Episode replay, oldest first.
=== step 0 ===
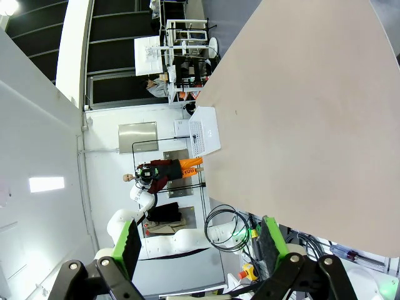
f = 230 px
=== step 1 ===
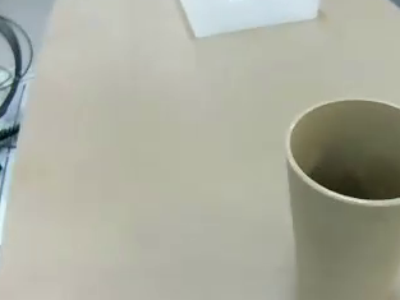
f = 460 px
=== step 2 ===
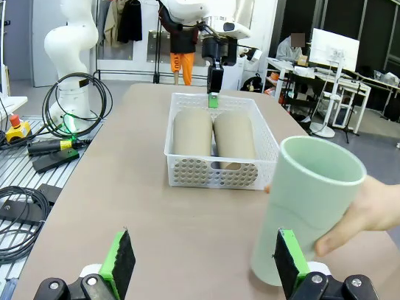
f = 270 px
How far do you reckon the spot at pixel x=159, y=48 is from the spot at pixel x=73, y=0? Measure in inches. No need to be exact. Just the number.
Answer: 130
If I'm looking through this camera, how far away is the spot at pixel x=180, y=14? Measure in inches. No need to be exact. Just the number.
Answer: 24
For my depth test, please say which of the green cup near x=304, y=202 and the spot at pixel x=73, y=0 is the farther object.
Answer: spot at pixel x=73, y=0
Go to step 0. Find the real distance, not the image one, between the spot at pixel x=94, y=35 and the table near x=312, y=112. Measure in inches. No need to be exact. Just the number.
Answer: 201
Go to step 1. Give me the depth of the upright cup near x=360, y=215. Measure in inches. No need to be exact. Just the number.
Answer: 8
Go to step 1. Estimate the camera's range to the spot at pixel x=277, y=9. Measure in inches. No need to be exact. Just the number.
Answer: 26
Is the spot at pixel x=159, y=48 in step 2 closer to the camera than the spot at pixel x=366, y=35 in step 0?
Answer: no
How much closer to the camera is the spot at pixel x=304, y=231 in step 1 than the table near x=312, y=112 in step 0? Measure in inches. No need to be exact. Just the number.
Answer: 6
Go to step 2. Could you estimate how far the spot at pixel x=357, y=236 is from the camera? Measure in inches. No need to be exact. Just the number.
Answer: 16
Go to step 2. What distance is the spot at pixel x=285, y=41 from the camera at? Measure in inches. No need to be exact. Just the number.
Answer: 137
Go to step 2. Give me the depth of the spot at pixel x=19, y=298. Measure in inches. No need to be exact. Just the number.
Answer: 9
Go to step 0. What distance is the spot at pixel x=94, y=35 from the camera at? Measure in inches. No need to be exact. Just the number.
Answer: 158
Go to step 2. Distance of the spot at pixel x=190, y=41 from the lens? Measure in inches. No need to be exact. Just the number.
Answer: 130
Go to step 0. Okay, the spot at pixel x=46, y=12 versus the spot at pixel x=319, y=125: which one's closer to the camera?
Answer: spot at pixel x=319, y=125
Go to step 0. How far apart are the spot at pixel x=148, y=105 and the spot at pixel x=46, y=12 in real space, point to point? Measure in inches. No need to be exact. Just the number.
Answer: 133
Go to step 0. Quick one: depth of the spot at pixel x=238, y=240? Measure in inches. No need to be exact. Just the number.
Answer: 43
